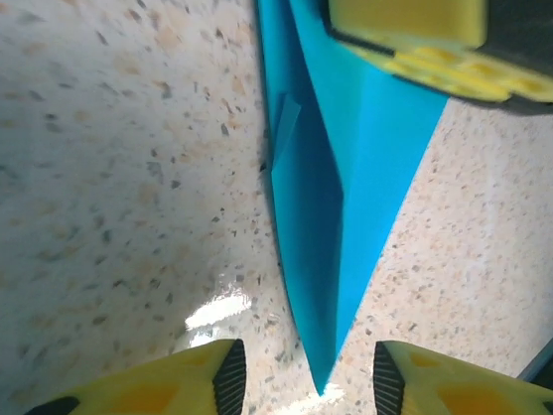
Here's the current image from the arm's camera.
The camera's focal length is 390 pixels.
How far forward is the paper plane @ [334, 178], measured from the fingertips along where the gripper points, in cm?
Answer:
Approx. 4.7 cm.
Report the horizontal and vertical correction that brings the gripper in line with the paper plane @ [334, 178]. [cm]
Answer:
Right: 0.7 cm; up: 2.8 cm.
